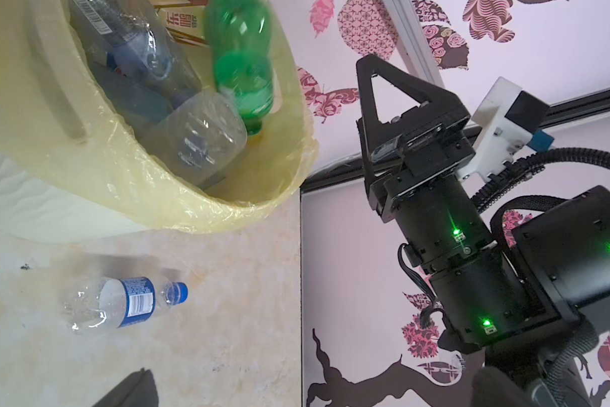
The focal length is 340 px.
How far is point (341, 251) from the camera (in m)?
0.89
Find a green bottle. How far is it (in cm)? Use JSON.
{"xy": [237, 15], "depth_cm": 33.6}
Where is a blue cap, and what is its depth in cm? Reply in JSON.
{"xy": [177, 293], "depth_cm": 50.6}
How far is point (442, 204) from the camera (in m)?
0.24
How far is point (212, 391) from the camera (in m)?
0.56
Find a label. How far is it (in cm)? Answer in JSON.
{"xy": [140, 291], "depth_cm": 43.7}
